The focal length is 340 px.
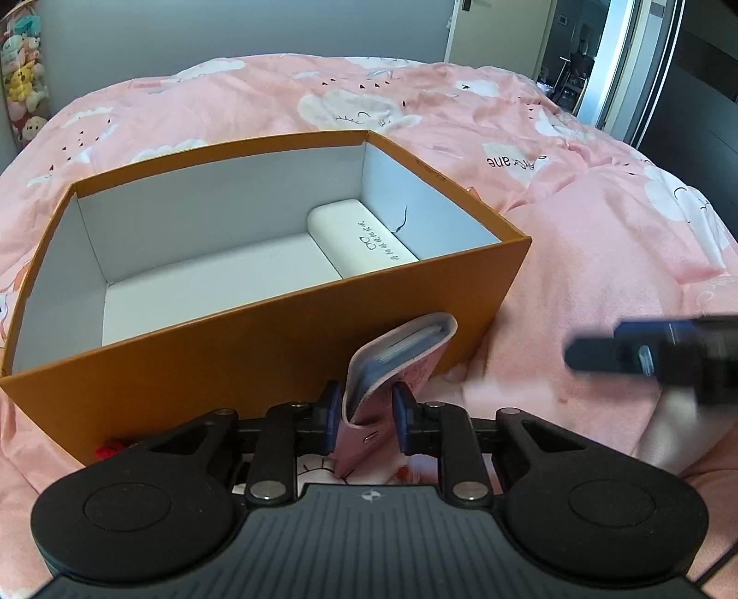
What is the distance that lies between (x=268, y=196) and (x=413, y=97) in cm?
47.6

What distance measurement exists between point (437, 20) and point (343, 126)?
175.1 centimetres

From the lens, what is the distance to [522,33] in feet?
5.054

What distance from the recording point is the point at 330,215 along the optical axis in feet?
1.133

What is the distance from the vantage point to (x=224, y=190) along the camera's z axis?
288 millimetres

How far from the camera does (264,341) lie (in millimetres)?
141

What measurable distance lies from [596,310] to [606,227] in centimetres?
9.0

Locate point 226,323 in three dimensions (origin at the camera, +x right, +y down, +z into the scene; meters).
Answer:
(-0.055, 0.006, 0.123)

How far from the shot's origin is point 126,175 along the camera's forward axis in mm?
225

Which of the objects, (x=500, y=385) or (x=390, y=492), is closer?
(x=390, y=492)

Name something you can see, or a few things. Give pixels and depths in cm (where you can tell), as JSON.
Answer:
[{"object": "doorway", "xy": [568, 55], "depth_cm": 296.8}, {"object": "rumpled pink cloud-print duvet", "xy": [577, 221], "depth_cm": 26.3}, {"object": "white glasses case", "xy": [365, 242]}, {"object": "open orange box", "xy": [258, 341], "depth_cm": 13.9}, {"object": "pink card wallet", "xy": [392, 369], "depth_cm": 14.0}]

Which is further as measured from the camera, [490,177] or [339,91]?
[339,91]

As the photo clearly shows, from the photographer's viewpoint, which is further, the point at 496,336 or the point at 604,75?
the point at 604,75

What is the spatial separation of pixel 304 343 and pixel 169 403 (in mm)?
71

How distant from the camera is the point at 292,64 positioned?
2.599 feet

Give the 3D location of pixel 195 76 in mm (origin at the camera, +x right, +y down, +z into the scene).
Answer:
(-509, -674, 737)

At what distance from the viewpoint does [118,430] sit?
0.416 ft

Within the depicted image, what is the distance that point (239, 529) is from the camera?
49 mm
